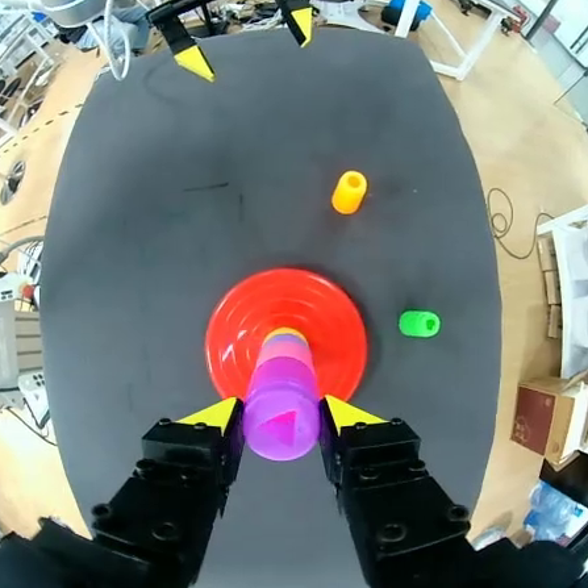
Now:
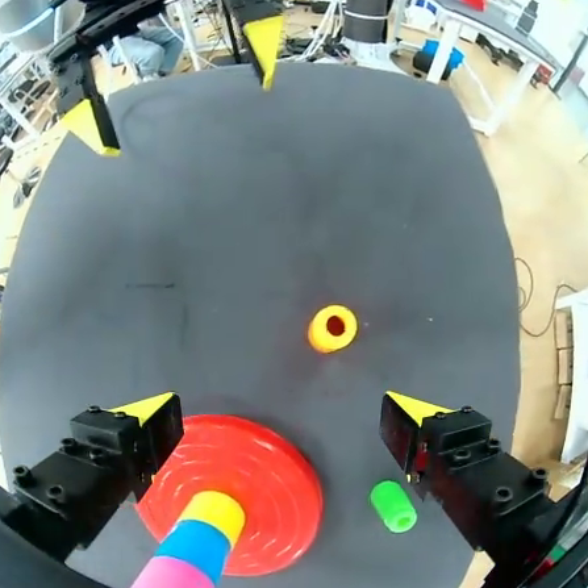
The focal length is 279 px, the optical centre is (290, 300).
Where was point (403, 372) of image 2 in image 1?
[404, 225]
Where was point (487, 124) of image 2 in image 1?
[458, 70]
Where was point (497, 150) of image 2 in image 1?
[468, 92]
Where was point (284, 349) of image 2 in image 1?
[319, 213]
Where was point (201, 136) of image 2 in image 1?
[226, 84]
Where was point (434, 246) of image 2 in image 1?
[411, 146]
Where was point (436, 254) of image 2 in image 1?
[413, 151]
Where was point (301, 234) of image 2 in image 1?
[318, 141]
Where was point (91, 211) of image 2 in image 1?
[136, 147]
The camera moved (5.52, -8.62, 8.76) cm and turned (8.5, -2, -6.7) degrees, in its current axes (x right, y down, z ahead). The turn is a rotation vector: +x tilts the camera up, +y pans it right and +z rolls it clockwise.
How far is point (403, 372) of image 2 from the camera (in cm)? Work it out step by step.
Match in image 1: (404, 225)
Lens distortion: too large to triangulate
Estimated depth ~ 21.2 cm
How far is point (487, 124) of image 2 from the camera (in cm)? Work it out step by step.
Match in image 1: (458, 70)
Lens distortion: too large to triangulate
Estimated depth ~ 102.4 cm
